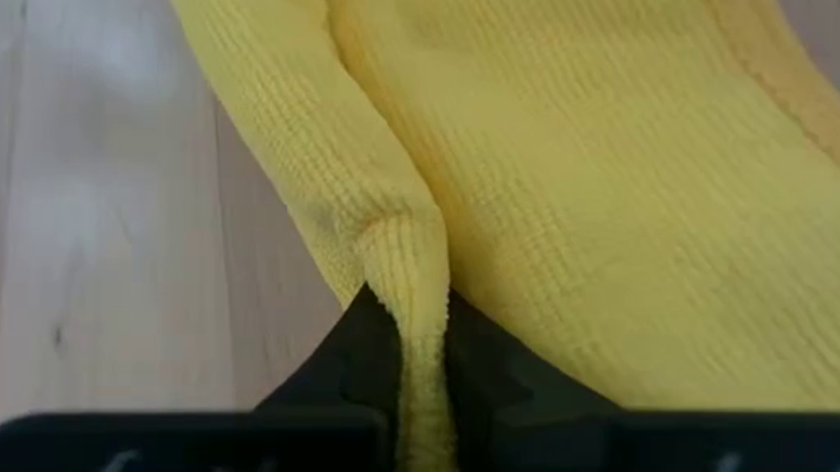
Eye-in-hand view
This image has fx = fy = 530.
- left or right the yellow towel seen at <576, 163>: Right.
